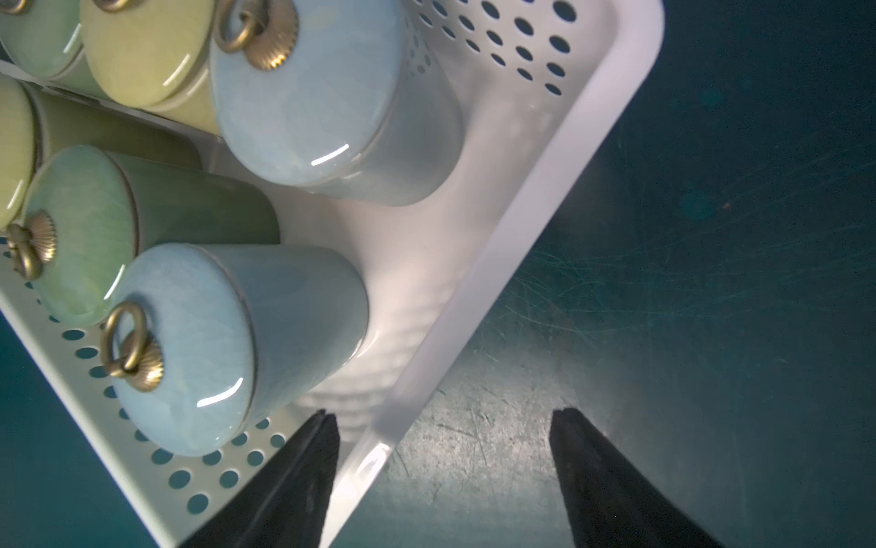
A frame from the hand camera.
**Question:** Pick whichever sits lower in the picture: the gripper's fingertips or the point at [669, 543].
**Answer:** the point at [669, 543]

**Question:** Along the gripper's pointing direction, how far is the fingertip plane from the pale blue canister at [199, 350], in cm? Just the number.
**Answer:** 1.9

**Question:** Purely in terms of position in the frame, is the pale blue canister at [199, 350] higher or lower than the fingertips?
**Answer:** higher

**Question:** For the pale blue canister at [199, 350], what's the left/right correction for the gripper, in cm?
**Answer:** 8.4 to the left

